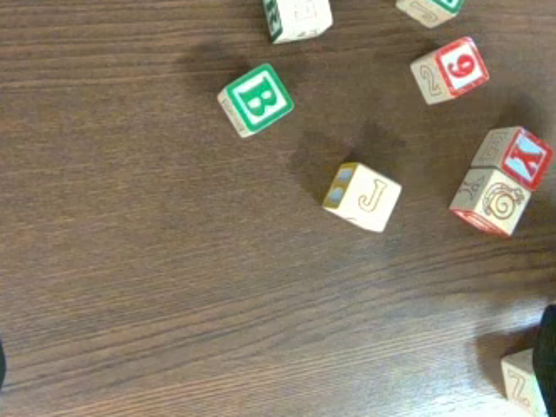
Query: After the wrist spins the camera 360 degrees about its viewing axis, where does the pale block located at (x=362, y=195) appear, right or left?
Result: Right
Query: If a loop walks image rows from top to bottom, which of the pale outlined cube located at (x=295, y=0) or the pale block located at (x=362, y=195) does it hit last?
Result: The pale block
Query: Is the pale block located at (x=362, y=195) more or less of a hazard to an arm working on the left side of the view than to one on the right?
Result: Less
